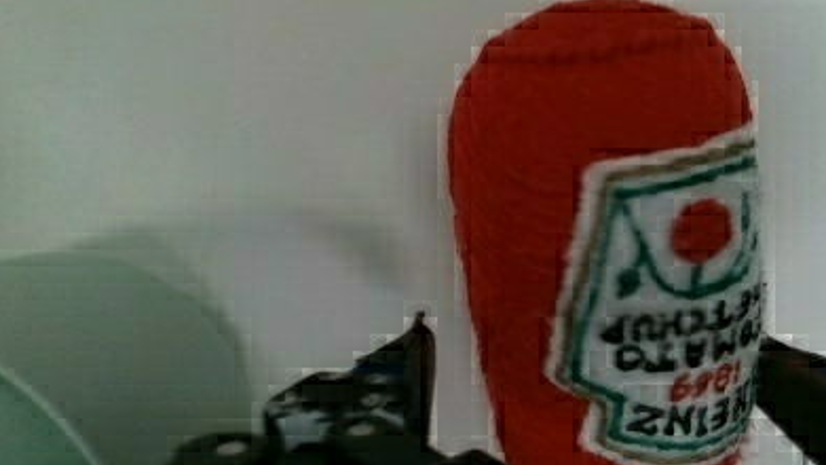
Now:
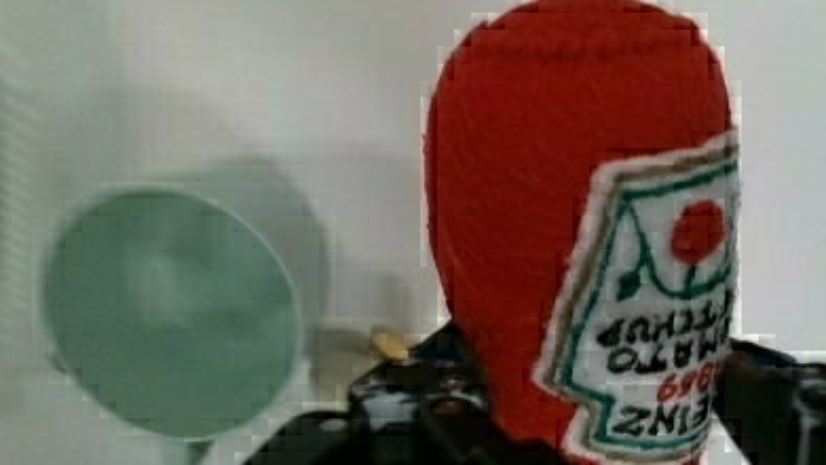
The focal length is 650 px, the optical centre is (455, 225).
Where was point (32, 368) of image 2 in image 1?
out of view
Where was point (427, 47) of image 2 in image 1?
out of view
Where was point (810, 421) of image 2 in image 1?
on the gripper
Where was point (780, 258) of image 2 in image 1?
out of view
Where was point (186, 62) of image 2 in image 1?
out of view
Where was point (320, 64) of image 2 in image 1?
out of view
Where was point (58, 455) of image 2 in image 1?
out of view
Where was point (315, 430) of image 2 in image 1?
on the gripper
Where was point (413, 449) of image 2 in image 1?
on the gripper
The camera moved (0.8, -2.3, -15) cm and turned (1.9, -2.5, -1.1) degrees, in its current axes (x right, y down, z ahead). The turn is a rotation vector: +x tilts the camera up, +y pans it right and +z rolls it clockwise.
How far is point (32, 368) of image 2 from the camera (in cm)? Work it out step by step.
In image 1: out of view, so can't triangulate
Estimated depth ≈ 30.1 cm
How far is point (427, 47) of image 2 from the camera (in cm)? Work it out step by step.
In image 1: out of view, so can't triangulate
Estimated depth ≈ 30.8 cm
